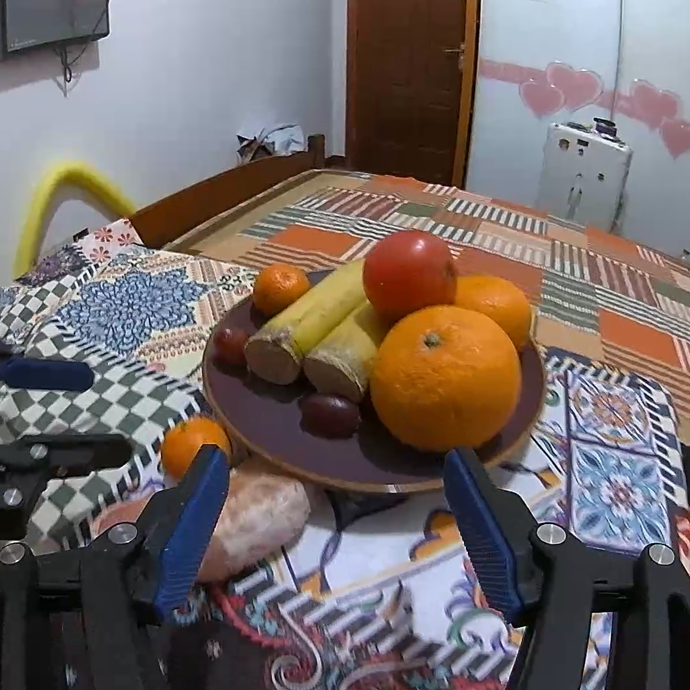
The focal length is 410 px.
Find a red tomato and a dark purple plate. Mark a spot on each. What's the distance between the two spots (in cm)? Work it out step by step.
Red tomato: at (409, 273), depth ≈ 18.6 cm
Dark purple plate: at (259, 412), depth ≈ 20.1 cm
Gap in the image plane ≈ 9.9 cm
Depth gap = 20.1 − 18.6 = 1.5 cm
Straight-line distance = √(gap in the image plane² + depth gap²) = √(9.9² + 1.5²) = 10.0 cm
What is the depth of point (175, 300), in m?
0.320
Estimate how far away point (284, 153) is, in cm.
176.3
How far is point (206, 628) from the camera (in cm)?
12.5
